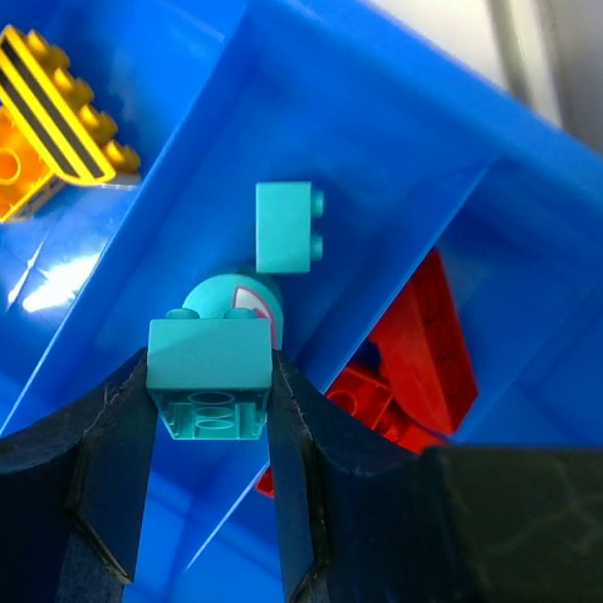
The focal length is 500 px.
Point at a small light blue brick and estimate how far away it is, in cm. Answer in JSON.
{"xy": [289, 226], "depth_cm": 17.3}
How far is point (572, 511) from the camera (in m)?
0.031
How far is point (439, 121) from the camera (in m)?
0.128
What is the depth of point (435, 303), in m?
0.182
